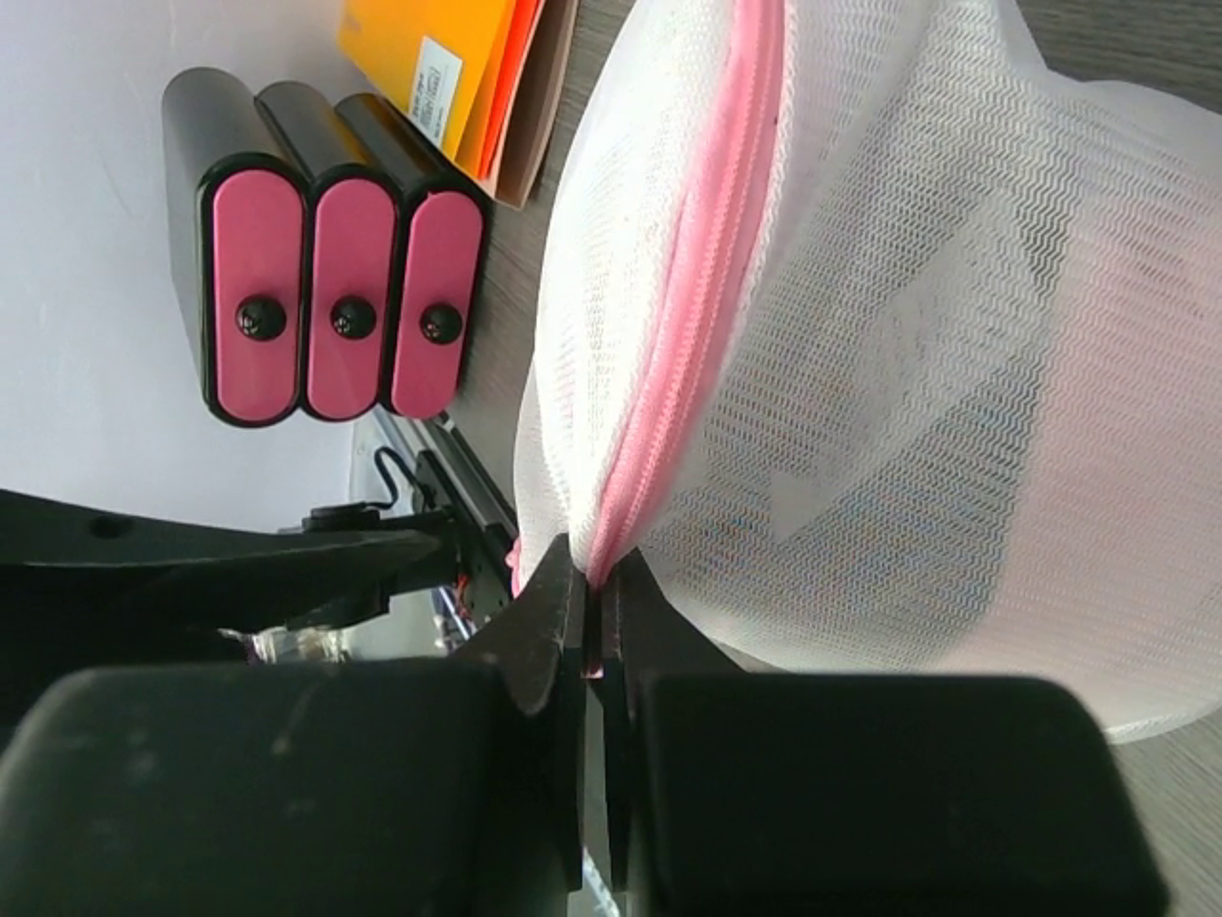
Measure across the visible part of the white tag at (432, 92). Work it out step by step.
Actual size ≈ 4.9 cm
Edge pixels: (423, 130), (443, 49)
Apparent size = sqrt((443 - 423)^2 + (130 - 49)^2) = 83 px
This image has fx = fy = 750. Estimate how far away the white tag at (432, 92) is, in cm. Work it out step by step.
Depth = focal length * actual size / apparent size = 750 * 4.9 / 83 = 44.3 cm
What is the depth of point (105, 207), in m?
0.621
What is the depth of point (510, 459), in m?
0.536
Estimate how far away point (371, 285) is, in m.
0.505
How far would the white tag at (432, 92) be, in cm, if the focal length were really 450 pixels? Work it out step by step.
Depth = focal length * actual size / apparent size = 450 * 4.9 / 83 = 26.6 cm
